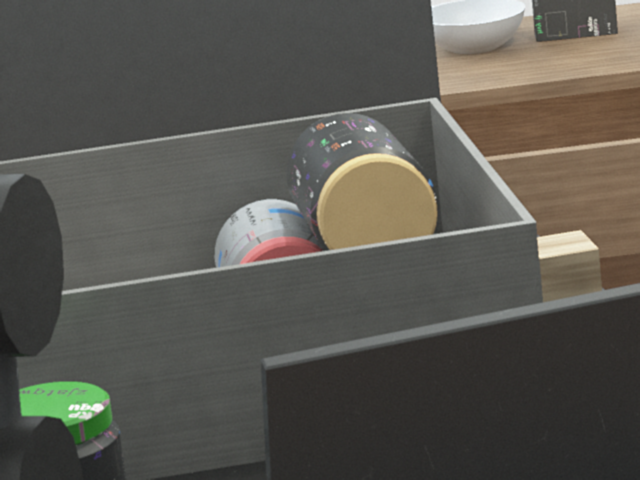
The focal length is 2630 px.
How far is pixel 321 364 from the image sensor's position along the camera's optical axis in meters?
1.148

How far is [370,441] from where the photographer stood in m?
1.180

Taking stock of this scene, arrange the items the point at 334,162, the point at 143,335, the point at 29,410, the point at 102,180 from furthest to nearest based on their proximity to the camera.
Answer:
the point at 102,180 → the point at 334,162 → the point at 143,335 → the point at 29,410

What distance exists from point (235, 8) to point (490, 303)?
584 mm

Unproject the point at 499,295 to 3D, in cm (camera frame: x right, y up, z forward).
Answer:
(10.4, -3.2, 153.2)

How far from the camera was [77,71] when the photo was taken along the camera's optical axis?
6.663 ft

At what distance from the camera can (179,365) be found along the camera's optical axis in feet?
4.970

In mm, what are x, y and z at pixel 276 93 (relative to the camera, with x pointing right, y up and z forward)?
(-34, 115, 2077)

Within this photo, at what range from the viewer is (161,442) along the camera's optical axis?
5.010ft

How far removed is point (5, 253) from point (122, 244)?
66.1 centimetres

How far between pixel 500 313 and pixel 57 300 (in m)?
0.200

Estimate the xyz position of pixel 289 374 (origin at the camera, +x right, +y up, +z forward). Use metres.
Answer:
(-0.013, -0.058, 1.146)

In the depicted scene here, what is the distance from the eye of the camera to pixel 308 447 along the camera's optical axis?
1171 mm

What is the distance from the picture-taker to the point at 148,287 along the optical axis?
1.498 meters

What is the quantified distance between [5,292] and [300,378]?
0.437 feet

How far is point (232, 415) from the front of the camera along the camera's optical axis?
5.016 feet

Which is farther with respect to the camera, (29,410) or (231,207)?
(231,207)

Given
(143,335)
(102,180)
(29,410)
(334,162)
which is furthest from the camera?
(102,180)

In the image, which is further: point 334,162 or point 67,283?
point 67,283

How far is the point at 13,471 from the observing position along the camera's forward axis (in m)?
1.147

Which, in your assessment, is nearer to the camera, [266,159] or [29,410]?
[29,410]

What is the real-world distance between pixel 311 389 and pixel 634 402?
0.526 ft

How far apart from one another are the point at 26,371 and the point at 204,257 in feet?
1.066
